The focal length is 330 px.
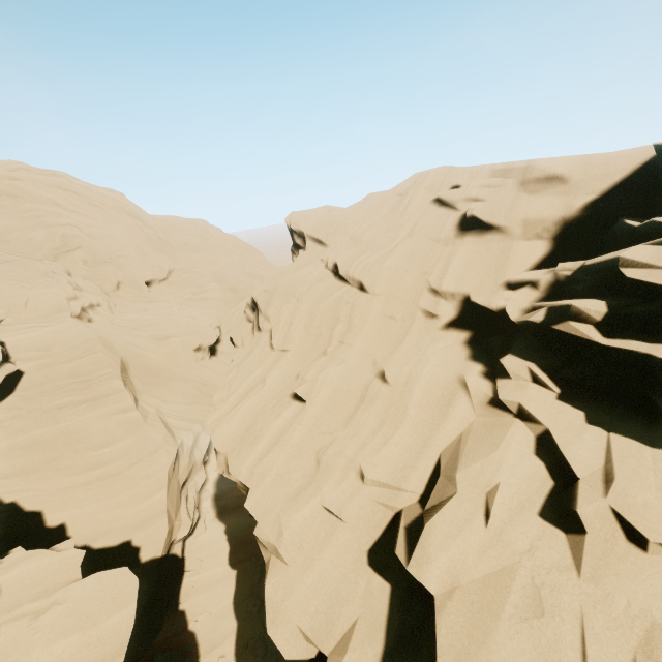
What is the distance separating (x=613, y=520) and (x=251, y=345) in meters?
9.16

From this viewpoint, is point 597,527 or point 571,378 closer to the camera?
point 597,527

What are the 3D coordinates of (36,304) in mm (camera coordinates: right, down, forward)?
(-17545, -1573, 19734)

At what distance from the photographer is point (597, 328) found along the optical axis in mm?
4336

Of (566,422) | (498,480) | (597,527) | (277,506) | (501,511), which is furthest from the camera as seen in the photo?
(277,506)

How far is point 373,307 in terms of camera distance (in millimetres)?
8469

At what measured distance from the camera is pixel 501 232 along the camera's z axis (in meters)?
7.28

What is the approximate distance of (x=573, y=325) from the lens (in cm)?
449

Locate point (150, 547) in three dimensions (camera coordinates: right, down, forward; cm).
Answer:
(-751, 902, 1377)

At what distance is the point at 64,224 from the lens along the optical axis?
27938mm

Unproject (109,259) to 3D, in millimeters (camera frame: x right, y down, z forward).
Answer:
(-19628, -6360, 29281)

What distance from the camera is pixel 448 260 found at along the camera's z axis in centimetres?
797

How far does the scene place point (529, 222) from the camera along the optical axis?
682 cm

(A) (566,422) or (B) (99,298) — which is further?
(B) (99,298)

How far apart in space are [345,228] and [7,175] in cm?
3416

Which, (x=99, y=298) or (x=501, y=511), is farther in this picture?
(x=99, y=298)

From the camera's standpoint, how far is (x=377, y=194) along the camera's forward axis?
12.7m

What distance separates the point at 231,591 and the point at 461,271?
1960 cm

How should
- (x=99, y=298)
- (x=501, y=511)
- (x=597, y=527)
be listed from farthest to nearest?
(x=99, y=298) > (x=501, y=511) > (x=597, y=527)

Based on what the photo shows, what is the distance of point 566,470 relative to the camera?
3918mm

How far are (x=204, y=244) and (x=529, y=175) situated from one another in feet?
138

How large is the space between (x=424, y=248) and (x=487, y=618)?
743 cm

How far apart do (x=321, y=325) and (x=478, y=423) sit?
15.6 feet
